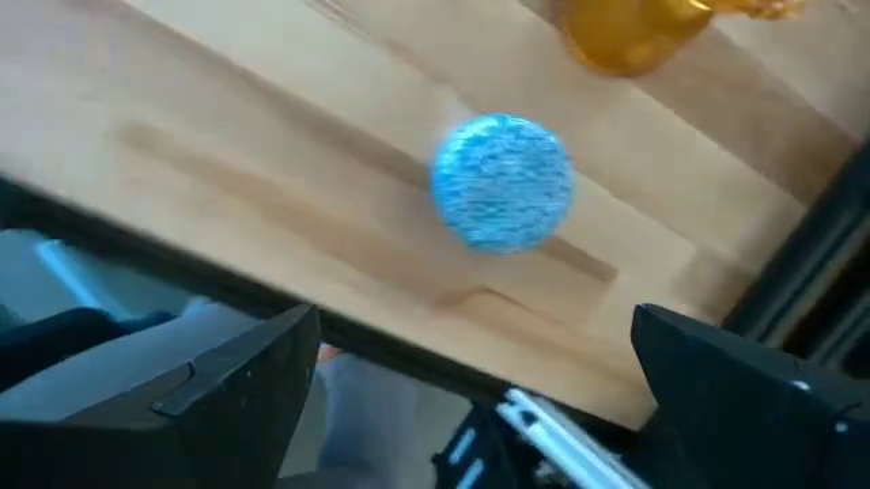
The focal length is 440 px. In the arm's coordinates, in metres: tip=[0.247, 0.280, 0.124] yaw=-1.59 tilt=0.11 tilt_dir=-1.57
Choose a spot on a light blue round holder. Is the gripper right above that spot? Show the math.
Light blue round holder: at (502, 182)
Where the gripper would land: (447, 214)
Offset right in the image ≈ 0.024 m
Offset up in the image ≈ 0.014 m
Image right, in the arm's axes = (cos(yaw), sin(yaw)) = (cos(-1.59), sin(-1.59)) = (-0.019, -1.000)
Image up, in the arm's axes = (-sin(yaw), cos(yaw)) = (1.000, -0.019)
Move = offset right × image right + offset up × image up = 0.024 × (-0.019, -1.000) + 0.014 × (1.000, -0.019) = (0.014, -0.024) m
New position = tip + move = (0.247, 0.280) + (0.014, -0.024) = (0.261, 0.256) m
Distance to move = √(0.014² + (-0.024)²) = 0.028 m
Lined up (within 0.02 m)? 0.028 ≥ 0.02, so no
